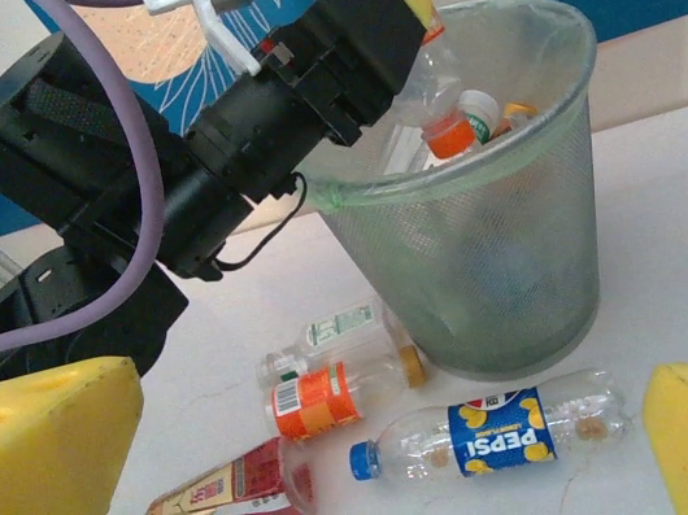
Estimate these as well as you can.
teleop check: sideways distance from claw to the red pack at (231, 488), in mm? Left by 136 mm.
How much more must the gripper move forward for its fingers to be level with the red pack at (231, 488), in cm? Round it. 21 cm.
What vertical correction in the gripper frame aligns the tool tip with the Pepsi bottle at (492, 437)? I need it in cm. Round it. Down by 27 cm.
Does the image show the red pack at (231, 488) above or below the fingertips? Below.
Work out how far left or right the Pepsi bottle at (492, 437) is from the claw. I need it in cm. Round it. Right by 8 cm.
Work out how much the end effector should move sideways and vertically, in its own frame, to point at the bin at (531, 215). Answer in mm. Right by 98 mm and down by 93 mm.
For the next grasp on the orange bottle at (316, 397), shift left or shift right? Left.
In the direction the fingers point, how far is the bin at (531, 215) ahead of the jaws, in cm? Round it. 24 cm.
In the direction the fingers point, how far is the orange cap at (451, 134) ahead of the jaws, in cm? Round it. 27 cm.
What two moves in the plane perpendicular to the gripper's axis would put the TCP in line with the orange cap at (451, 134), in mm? Right by 42 mm and down by 44 mm.
